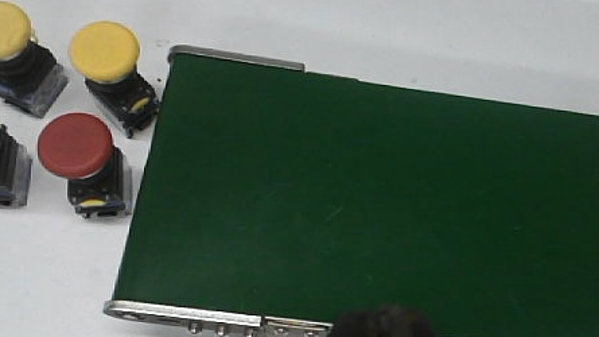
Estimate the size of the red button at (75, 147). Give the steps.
True span ~ 3.6 cm
Edge pixels: (75, 113), (75, 178)
Apparent span = 178 - 113 = 65 px
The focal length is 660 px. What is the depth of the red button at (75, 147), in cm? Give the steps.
Distance from the camera = focal length * true span / apparent span = 660 * 3.6 / 65 = 36.6 cm
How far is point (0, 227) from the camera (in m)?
0.407
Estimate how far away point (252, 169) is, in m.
0.370
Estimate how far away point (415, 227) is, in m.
0.369
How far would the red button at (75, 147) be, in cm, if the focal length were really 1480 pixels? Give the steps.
Distance from the camera = focal length * true span / apparent span = 1480 * 3.6 / 65 = 82.0 cm
